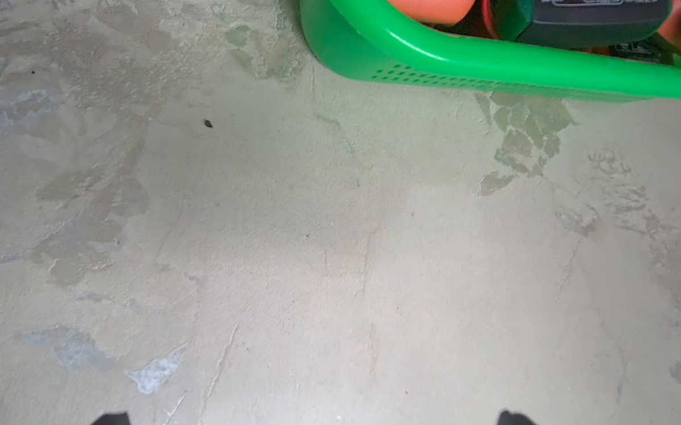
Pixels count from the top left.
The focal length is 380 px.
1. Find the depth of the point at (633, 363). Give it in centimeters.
31.7cm
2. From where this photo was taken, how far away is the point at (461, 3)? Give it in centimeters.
18.3cm
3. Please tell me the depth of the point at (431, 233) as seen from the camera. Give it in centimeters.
25.5cm
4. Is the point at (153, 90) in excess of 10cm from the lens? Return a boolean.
True
